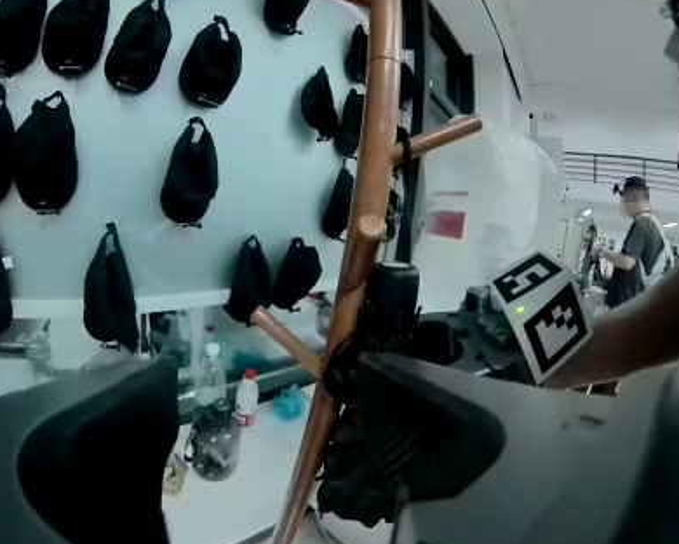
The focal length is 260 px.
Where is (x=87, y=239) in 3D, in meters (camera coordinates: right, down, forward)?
(-0.570, -0.054, 0.427)

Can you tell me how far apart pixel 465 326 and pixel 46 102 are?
811 mm

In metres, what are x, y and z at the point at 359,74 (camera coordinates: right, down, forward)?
(0.120, -0.794, 0.907)

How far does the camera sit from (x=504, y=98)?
1.756m

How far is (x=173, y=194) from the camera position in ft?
1.676

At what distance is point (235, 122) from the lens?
0.622m

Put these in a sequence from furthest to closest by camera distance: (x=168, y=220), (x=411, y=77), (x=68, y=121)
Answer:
(x=411, y=77), (x=168, y=220), (x=68, y=121)

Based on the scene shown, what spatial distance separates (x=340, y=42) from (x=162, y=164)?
33.79 inches

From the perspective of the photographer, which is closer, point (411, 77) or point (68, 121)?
point (68, 121)

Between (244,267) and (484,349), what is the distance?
0.646 m

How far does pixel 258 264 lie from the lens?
2.479 ft

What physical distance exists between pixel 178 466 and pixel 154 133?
2.829ft

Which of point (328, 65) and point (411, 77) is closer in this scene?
point (328, 65)

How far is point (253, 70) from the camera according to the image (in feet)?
1.999

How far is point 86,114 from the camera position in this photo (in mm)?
339

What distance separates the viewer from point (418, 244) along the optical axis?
2.144 feet

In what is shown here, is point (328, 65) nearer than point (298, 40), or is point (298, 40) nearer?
point (298, 40)

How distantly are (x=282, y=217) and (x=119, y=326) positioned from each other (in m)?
0.578

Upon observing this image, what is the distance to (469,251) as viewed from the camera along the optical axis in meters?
0.548

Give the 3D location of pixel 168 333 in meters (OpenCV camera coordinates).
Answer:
(-0.600, 0.246, 0.817)

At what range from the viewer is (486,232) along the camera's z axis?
1.737 feet

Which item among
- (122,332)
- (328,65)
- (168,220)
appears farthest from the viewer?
(328,65)

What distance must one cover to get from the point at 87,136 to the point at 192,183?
0.912 feet
